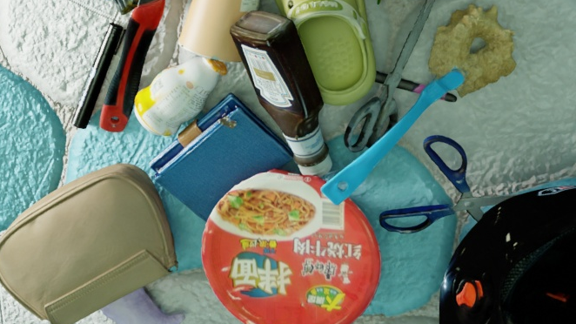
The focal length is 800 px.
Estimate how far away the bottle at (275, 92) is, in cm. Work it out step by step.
Opposite edges: (254, 11), (323, 175)
Real size across the line of sight ≈ 18.3 cm
Size in the image = √((323 - 254)² + (175 - 11)²) = 178 px
Depth = focal length · real size / size in the image = 800 · 18.3 / 178 = 82.2 cm
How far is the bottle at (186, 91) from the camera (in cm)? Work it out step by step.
Opposite edges: (142, 127), (217, 60)
Real size across the line of sight ≈ 11.0 cm
Size in the image = √((217 - 142)² + (127 - 60)²) = 101 px
Depth = focal length · real size / size in the image = 800 · 11.0 / 101 = 87.1 cm
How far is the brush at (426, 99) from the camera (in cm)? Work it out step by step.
Opposite edges: (322, 190), (512, 44)
Real size across the line of sight ≈ 24.0 cm
Size in the image = √((512 - 322)² + (190 - 44)²) = 240 px
Depth = focal length · real size / size in the image = 800 · 24.0 / 240 = 80.0 cm
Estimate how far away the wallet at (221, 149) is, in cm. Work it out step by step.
Opposite edges: (174, 196), (264, 123)
Real size across the line of sight ≈ 13.0 cm
Size in the image = √((264 - 174)² + (196 - 123)²) = 116 px
Depth = focal length · real size / size in the image = 800 · 13.0 / 116 = 89.7 cm
